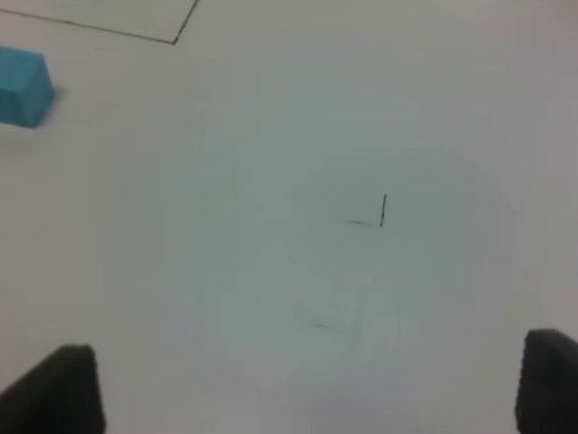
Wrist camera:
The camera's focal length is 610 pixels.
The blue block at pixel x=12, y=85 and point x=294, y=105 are 21.4 cm apart.
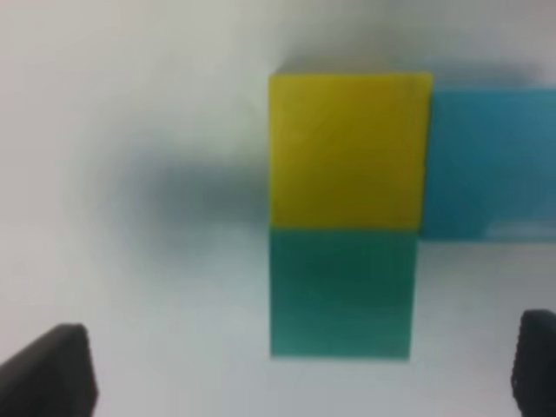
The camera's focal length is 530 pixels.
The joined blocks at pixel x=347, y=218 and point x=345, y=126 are 2.3 cm apart.
